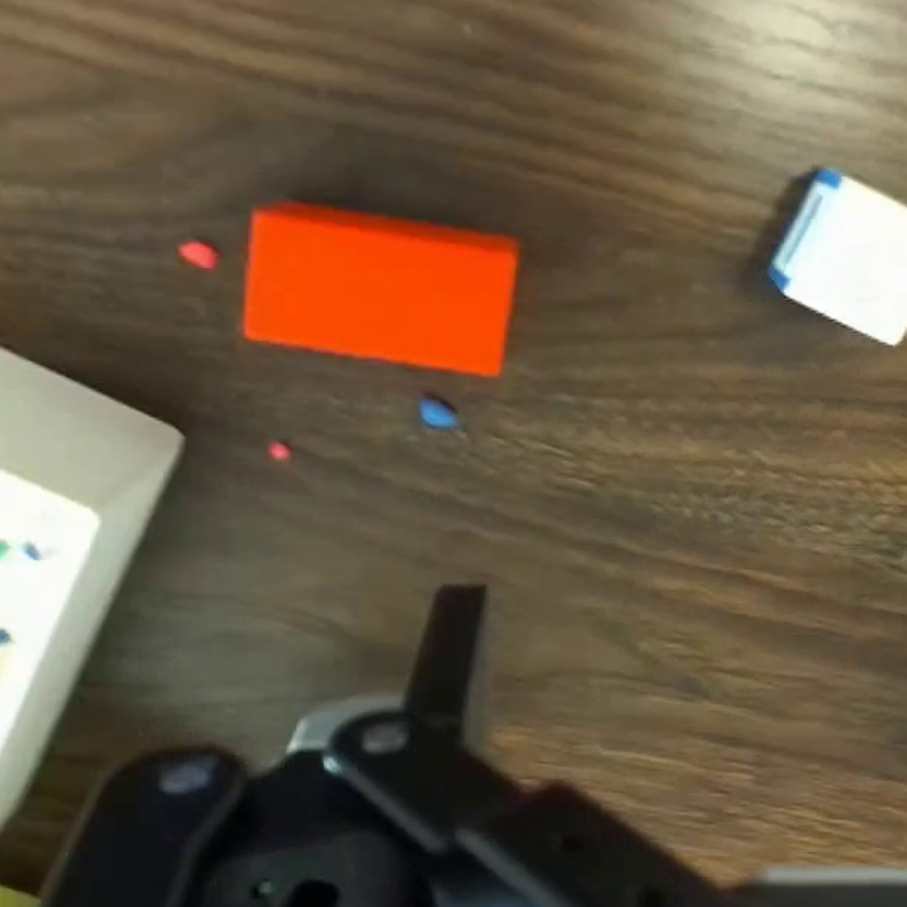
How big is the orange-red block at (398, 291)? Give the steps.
True size ~ 6.2 cm
Edges: (248, 267), (510, 309)
Apparent size = sqrt((510 - 248)**2 + (309 - 267)**2) = 265 px
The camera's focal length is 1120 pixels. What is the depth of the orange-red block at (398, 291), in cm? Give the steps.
Depth = focal length * true size / apparent size = 1120 * 6.2 / 265 = 26.2 cm
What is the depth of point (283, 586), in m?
0.31
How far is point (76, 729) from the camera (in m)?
0.32
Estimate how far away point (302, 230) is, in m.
0.26
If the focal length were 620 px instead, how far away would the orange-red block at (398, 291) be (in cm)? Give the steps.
Depth = focal length * true size / apparent size = 620 * 6.2 / 265 = 14.5 cm
